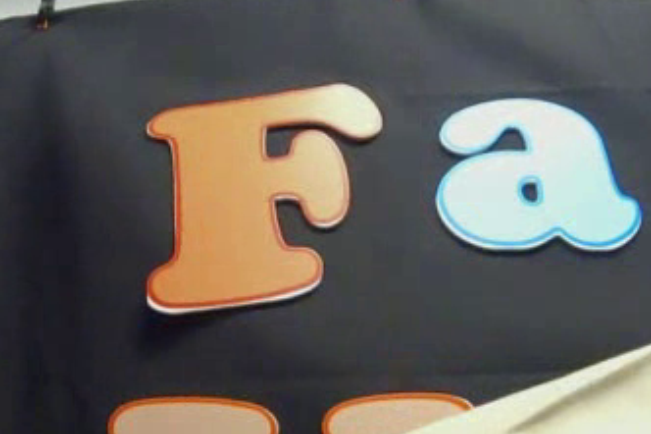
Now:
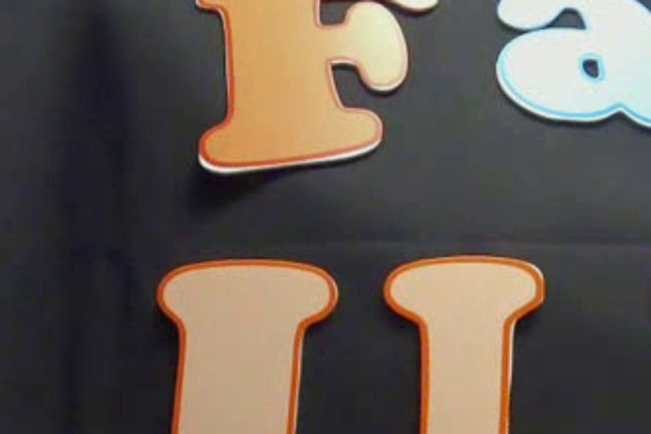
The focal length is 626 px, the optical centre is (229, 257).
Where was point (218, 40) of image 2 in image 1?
[167, 172]
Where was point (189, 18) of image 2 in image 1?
[140, 146]
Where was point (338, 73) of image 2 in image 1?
[281, 210]
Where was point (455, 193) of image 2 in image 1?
[392, 328]
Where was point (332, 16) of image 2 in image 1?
[277, 147]
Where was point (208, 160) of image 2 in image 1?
[156, 300]
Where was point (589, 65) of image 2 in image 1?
[528, 189]
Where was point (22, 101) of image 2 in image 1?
out of view
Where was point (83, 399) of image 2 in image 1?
out of view
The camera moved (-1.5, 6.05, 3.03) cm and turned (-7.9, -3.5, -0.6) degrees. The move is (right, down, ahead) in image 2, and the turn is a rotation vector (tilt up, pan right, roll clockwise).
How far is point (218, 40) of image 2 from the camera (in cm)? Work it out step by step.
Same point in image 1: (167, 172)
Lens distortion: too large to triangulate
Depth by eye: about 64.7 cm
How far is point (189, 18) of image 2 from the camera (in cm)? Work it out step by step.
Same point in image 1: (140, 146)
Lens distortion: too large to triangulate
Depth by eye: about 66.9 cm
